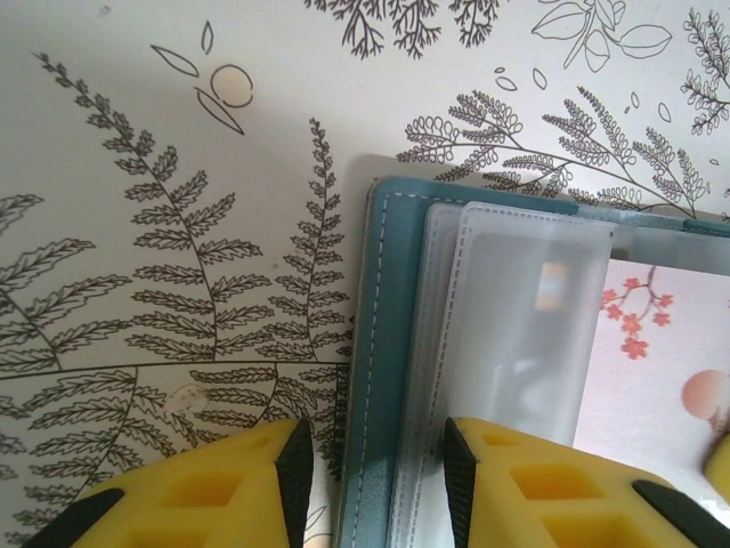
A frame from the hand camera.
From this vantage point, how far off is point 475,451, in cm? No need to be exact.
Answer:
7cm
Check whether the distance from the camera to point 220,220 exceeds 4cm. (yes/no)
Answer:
yes
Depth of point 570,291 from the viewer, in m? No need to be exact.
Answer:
0.11m
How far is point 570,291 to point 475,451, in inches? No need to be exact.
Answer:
2in
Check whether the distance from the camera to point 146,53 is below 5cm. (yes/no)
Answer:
no
